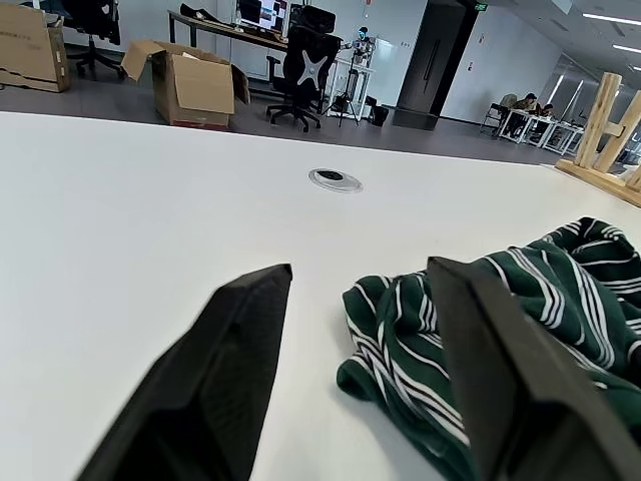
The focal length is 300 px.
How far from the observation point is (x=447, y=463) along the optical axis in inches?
5.03

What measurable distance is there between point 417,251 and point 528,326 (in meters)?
0.233

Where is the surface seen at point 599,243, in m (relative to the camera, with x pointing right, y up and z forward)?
(0.205, 0.011, 0.233)

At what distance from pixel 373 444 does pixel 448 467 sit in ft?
0.107

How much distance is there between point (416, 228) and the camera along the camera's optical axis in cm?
33.4

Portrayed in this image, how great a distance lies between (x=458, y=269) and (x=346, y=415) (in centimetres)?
9.0

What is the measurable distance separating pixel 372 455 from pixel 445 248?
0.232 m

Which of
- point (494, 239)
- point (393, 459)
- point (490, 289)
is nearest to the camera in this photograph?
point (490, 289)

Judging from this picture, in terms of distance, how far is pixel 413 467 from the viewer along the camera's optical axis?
124mm

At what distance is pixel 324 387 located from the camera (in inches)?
5.61

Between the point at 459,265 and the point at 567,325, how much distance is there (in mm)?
125

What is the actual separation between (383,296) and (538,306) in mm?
84

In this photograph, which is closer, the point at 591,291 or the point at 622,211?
the point at 591,291

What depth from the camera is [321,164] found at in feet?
1.381

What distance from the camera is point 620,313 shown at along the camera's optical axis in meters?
0.180

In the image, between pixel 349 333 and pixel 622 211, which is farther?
pixel 622 211

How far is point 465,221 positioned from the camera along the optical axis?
0.391 metres

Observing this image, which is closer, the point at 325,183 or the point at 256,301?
the point at 256,301

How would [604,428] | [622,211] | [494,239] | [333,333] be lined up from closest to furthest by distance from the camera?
[604,428], [333,333], [494,239], [622,211]

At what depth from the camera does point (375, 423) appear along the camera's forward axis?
0.441 feet

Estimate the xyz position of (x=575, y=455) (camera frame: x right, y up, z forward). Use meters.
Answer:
(0.040, -0.033, 0.049)

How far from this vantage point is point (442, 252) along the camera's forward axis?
30.4cm

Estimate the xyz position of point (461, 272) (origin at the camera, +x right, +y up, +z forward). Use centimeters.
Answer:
(3.3, -0.4, 7.9)
